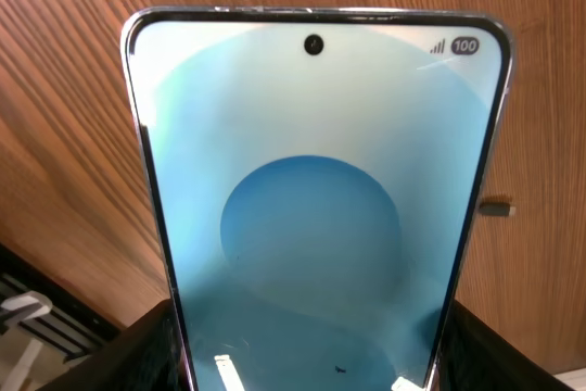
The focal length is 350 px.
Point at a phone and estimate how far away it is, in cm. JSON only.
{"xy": [318, 112], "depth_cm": 7.0}
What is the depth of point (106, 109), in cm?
23.8
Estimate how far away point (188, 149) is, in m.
0.074
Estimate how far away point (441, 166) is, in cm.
7.4
